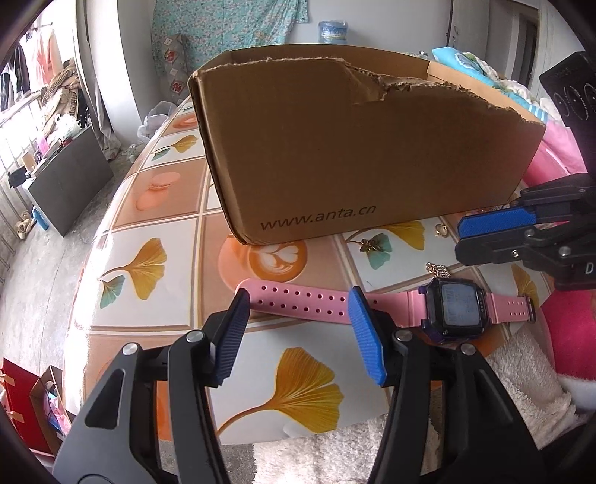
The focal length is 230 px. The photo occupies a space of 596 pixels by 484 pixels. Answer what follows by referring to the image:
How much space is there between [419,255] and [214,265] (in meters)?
0.144

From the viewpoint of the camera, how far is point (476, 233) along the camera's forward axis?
0.093 metres

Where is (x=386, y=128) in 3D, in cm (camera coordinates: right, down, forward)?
(4.3, -5.3, 9.8)

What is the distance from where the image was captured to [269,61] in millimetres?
66

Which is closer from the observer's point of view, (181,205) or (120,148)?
(181,205)

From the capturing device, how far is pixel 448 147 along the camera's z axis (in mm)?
112

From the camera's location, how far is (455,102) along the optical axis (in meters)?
0.085

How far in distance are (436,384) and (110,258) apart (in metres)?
0.253

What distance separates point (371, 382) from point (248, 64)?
15.5 centimetres

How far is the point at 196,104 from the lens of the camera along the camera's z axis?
0.250 feet

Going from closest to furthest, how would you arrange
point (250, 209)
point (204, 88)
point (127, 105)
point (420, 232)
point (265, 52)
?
point (204, 88) < point (250, 209) < point (420, 232) < point (265, 52) < point (127, 105)

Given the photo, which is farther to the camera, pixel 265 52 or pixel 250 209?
pixel 265 52

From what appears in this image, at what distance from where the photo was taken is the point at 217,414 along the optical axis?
8.7cm

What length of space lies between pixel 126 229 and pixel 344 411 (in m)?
0.218

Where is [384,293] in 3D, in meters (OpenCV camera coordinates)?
(0.052, 0.035, 0.132)

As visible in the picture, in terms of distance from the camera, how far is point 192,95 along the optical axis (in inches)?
2.85

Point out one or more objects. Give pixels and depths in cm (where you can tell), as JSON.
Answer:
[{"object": "table", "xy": [156, 283], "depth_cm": 13.4}, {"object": "pink cushion", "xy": [559, 156]}, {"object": "dark cabinet", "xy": [70, 179]}, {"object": "brown cardboard box", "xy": [354, 149], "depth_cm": 10.6}, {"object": "white fluffy cloth", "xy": [335, 451]}]

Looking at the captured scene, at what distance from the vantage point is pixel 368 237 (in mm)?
160
